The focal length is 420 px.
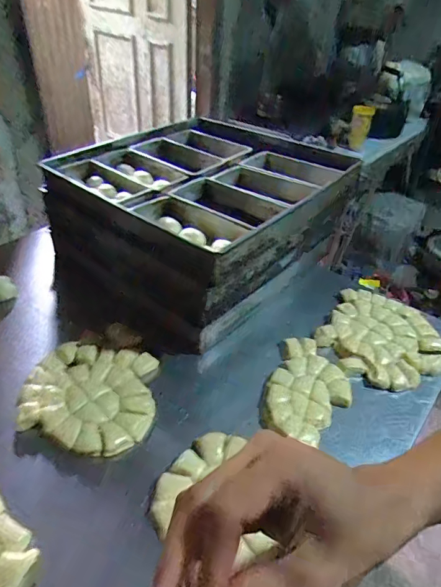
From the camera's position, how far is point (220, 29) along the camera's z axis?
1.77 m

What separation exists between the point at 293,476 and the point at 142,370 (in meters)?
0.49

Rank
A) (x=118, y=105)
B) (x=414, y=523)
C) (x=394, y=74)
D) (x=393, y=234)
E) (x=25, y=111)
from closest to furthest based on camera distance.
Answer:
(x=414, y=523)
(x=25, y=111)
(x=394, y=74)
(x=118, y=105)
(x=393, y=234)

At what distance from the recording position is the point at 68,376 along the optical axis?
2.124 ft

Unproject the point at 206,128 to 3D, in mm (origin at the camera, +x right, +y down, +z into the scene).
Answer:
(-34, -398, 1020)

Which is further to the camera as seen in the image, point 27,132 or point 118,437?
point 27,132

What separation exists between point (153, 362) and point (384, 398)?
1.225 ft

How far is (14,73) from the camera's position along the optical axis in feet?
3.69

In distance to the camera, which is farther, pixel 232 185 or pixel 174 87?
pixel 174 87

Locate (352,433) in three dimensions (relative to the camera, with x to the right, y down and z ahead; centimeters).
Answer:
(19.3, 20.5, 62.2)

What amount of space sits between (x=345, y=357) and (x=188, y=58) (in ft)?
5.65

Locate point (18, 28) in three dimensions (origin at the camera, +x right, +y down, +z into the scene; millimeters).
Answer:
(-518, -682, 1090)

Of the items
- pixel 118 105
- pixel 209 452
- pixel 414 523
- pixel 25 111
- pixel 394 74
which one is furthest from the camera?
pixel 118 105

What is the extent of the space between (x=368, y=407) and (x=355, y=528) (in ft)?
1.54

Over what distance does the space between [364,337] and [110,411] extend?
0.45m

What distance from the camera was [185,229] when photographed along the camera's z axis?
0.67 m

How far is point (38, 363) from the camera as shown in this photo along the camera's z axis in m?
0.67

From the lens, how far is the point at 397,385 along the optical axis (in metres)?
0.68

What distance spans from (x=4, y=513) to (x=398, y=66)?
219.1cm

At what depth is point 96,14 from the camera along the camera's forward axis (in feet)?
6.66

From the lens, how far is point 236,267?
63.7 centimetres

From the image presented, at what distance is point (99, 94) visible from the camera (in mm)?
2306

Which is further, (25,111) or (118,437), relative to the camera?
(25,111)
